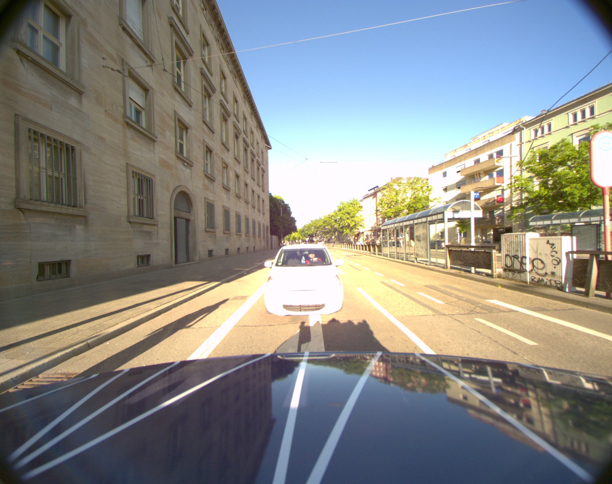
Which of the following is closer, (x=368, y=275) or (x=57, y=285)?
(x=57, y=285)

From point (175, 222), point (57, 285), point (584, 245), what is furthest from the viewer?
point (584, 245)

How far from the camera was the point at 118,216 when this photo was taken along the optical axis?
27.8 ft

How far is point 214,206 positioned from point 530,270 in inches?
700

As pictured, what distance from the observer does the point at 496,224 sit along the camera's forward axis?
98.1 feet

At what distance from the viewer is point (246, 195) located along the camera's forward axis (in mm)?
26856

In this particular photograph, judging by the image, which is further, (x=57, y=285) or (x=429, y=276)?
(x=429, y=276)

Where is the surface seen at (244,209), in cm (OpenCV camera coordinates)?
(-733, -401, 2497)

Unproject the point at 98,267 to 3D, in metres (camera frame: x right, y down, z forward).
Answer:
(-7.40, 0.80, 7.61)

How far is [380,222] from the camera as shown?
196 ft

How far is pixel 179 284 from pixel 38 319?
3755 mm

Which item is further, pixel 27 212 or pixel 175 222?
pixel 175 222

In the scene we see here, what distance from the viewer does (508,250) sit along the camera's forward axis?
21.5ft

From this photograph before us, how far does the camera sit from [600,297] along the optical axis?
4.59 metres

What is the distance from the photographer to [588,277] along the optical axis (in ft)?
15.5

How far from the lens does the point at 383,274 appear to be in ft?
33.0

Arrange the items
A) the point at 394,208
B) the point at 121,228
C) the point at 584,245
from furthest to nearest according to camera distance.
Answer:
the point at 394,208, the point at 584,245, the point at 121,228

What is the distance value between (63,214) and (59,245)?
93cm

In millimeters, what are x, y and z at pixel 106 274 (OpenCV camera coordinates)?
(-7401, 1129, 7937)

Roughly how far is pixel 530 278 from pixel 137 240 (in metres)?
14.1

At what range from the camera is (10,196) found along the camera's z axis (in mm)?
5395

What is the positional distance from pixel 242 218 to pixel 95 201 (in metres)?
16.8

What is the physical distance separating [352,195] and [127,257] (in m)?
64.7
